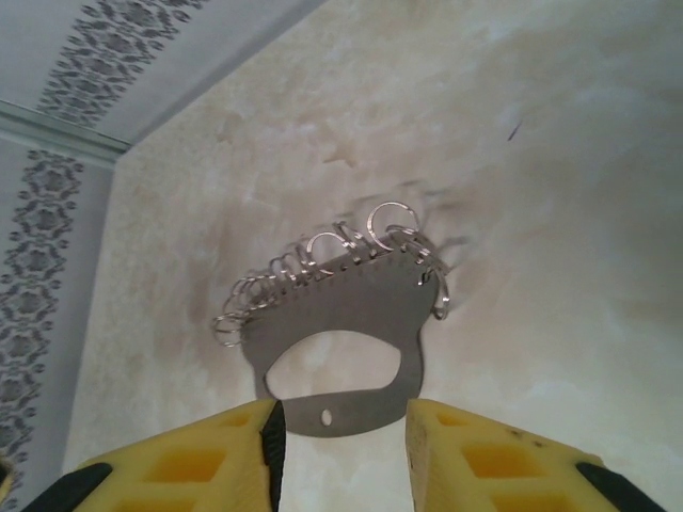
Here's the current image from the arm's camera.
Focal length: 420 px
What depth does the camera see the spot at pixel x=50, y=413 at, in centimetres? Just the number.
58.9
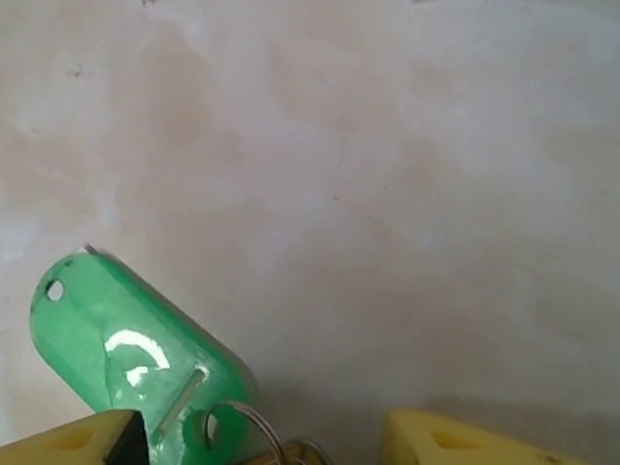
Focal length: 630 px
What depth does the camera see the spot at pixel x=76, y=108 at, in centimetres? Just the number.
11.9
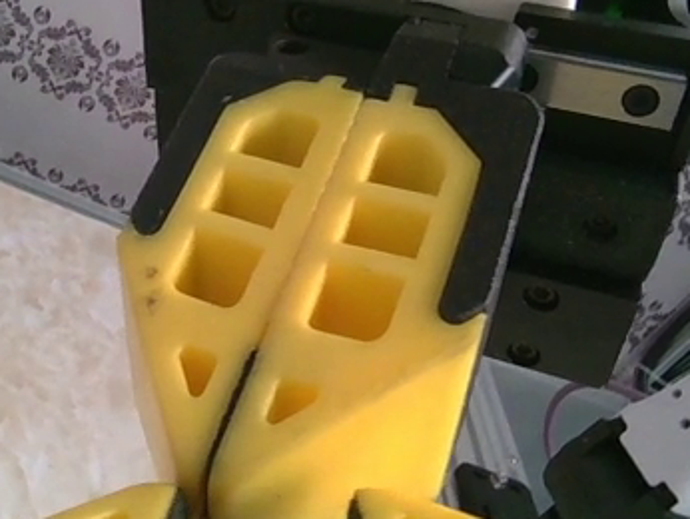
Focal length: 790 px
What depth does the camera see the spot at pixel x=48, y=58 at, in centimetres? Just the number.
61.7
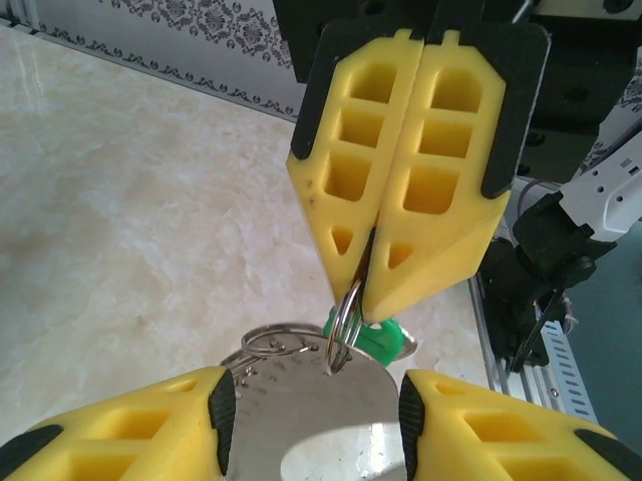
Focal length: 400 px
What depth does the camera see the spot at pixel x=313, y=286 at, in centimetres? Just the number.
43.1
